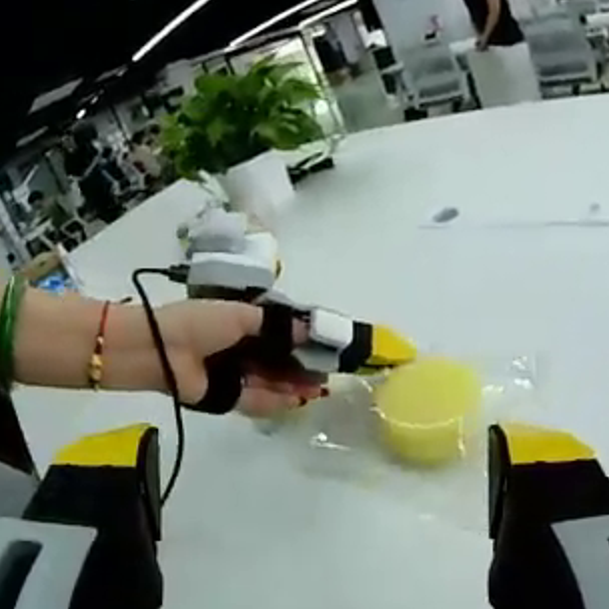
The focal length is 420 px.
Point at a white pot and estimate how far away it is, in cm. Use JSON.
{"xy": [255, 187], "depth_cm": 85.9}
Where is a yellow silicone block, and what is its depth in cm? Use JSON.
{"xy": [429, 397], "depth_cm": 26.7}
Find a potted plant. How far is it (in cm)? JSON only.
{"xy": [229, 131], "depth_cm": 76.4}
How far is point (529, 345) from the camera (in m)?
0.313
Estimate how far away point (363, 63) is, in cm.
501.3
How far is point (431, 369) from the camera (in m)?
0.291
